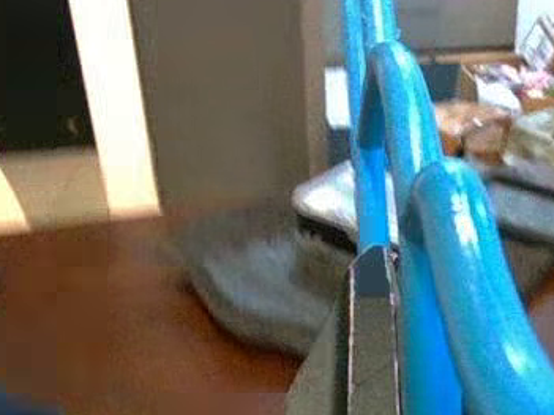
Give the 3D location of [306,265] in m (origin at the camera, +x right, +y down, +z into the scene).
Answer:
(0.024, 0.044, 0.496)

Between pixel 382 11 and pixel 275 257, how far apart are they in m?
0.405

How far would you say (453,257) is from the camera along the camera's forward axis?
0.059 meters

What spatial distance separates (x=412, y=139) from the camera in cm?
7.5

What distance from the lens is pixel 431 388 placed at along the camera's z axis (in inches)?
2.53

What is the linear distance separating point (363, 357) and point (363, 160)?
54 mm

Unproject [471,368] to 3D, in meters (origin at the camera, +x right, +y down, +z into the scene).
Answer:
(0.017, 0.014, 0.056)

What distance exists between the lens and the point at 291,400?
0.261 ft

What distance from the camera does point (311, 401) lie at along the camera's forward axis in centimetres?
7.7

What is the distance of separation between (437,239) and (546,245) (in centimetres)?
51.5

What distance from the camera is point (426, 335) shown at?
65 millimetres

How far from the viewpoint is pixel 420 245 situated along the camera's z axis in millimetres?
66

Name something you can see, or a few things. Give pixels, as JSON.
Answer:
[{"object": "hanger", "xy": [385, 152]}]

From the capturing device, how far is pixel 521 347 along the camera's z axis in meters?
0.055
